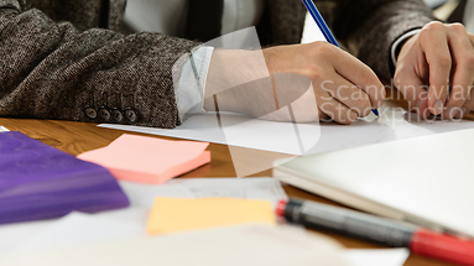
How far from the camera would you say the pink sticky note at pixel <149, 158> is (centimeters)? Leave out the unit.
58.0
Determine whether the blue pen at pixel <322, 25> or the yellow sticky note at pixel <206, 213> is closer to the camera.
yellow sticky note
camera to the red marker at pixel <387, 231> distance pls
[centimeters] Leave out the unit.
47.7
